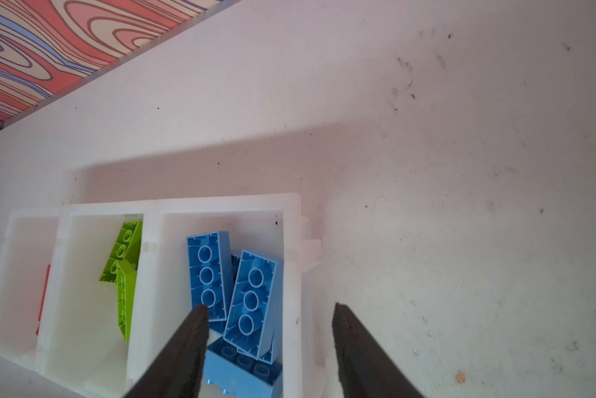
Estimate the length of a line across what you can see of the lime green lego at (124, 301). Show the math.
Real span ≈ 7.3 cm
Edge pixels: (124, 338), (126, 260)
Span in pixels = sqrt((126 - 124)^2 + (338 - 260)^2) = 78 px
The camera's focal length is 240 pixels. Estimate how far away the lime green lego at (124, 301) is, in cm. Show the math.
Distance from the camera = focal length * real span / span in pixels = 240 * 7.3 / 78 = 22.5 cm
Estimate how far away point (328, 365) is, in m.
0.194
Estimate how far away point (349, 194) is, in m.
0.212
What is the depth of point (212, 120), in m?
0.294
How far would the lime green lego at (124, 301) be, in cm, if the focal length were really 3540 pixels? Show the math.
Distance from the camera = focal length * real span / span in pixels = 3540 * 7.3 / 78 = 331.3 cm
